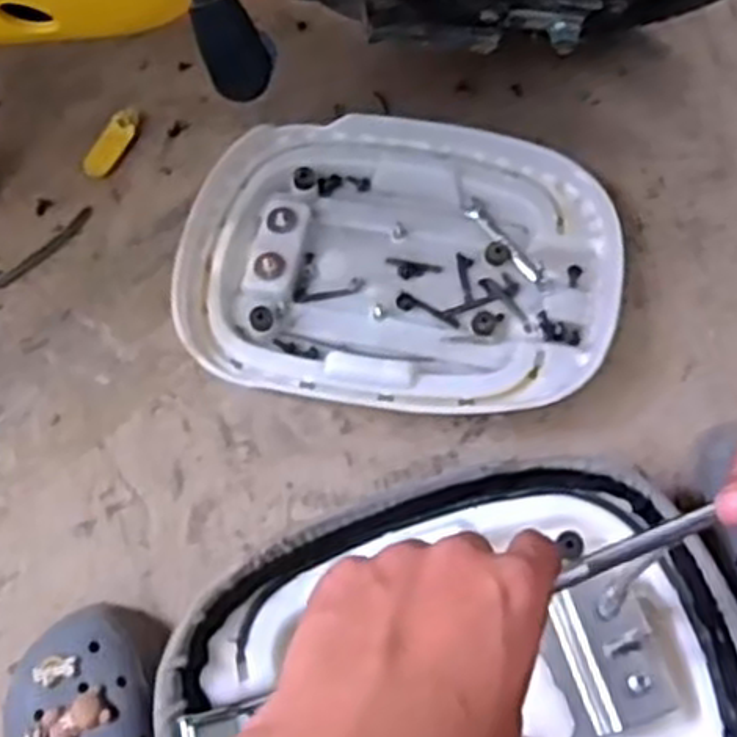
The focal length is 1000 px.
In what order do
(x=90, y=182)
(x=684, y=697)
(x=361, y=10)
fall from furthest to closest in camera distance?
(x=90, y=182), (x=361, y=10), (x=684, y=697)

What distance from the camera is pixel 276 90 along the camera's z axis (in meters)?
0.94

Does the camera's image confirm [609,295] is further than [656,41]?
No

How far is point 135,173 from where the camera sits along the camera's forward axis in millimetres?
916

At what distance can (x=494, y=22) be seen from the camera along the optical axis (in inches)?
28.66

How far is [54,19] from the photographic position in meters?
0.73

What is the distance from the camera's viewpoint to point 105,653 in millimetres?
705

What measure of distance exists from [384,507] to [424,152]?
0.34 metres

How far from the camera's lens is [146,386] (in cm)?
83.5

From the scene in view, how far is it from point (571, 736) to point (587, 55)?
0.60 meters

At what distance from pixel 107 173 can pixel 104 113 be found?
69mm

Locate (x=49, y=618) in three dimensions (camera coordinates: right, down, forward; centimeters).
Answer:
(-23.4, 18.2, 76.8)

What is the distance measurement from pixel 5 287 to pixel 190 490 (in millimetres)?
253

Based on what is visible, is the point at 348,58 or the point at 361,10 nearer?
the point at 361,10

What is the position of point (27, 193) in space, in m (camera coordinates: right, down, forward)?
(-0.310, -0.160, 0.911)

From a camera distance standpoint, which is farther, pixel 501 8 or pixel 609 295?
pixel 609 295

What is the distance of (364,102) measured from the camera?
935 millimetres

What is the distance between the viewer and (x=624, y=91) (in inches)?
36.17

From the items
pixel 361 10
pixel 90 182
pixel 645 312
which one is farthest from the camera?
pixel 90 182

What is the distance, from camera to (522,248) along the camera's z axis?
2.774 ft

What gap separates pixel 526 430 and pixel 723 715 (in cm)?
24.4

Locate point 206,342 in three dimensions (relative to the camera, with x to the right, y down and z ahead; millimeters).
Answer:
(-132, -23, 824)

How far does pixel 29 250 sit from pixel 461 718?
0.71 meters
